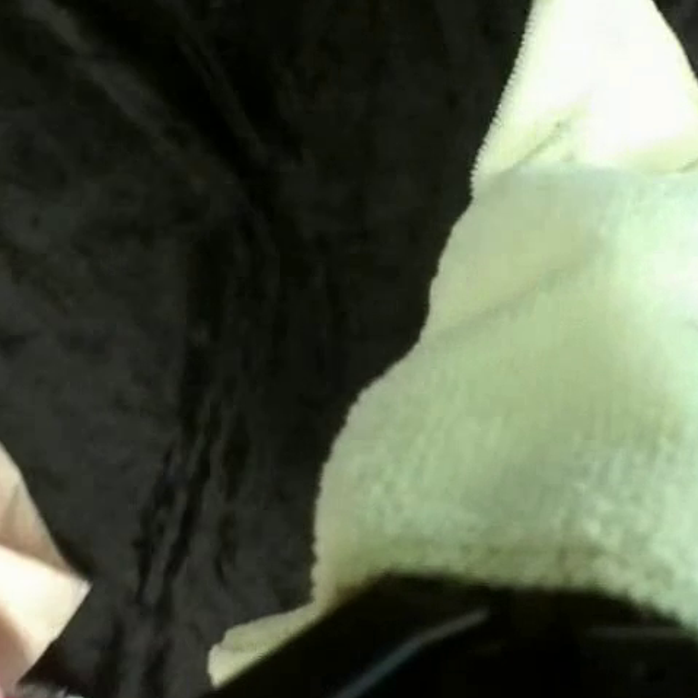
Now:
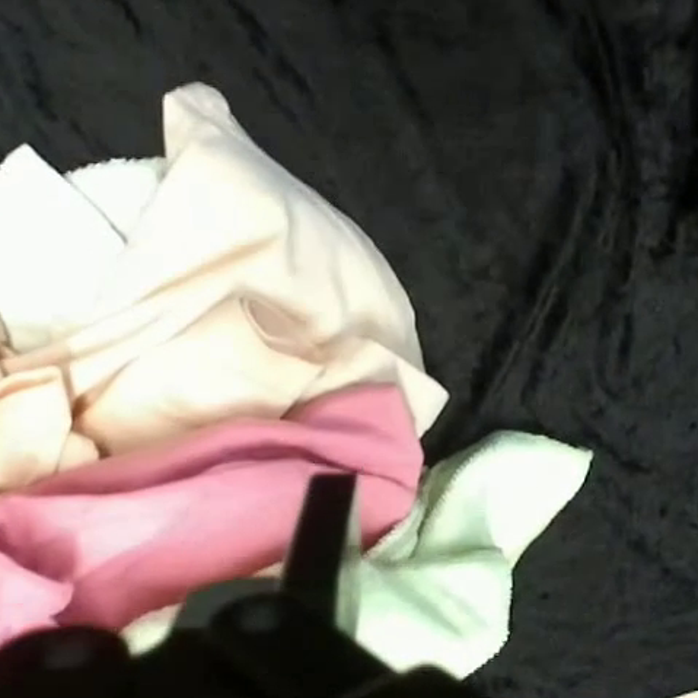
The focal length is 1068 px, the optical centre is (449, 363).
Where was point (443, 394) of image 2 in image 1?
[78, 580]
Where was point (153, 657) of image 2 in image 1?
on the gripper
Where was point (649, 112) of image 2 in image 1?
[297, 149]
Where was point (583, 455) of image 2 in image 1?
hidden
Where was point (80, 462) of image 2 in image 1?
out of view
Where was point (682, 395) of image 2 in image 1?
hidden
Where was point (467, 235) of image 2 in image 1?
[78, 353]
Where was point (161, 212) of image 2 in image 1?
out of view
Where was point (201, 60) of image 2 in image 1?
out of view
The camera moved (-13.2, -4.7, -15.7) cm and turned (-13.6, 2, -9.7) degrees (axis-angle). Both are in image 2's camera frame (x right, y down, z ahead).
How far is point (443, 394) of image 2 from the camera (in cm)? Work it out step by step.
In image 1: (78, 580)
Lens distortion: small
Without the rotation = (78, 580) rotated by (13.6, -2, 9.7) degrees = (31, 257)
Disparity in x = 31 - 443 = -412 px
Pixels from centre = 31 - 449 = -418 px
Depth = (focal length * move right - pixels from centre * move ahead) / disparity = (1068 * (-13.2) - (-418) * (-15.7)) / (-412) = (-14097.6 - 6562.6) / (-412) = -20660.2 / (-412) = 50.1 cm
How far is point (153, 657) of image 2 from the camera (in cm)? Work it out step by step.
In image 1: it moves with the camera, so can't triangulate
Depth by eye: about 11.6 cm
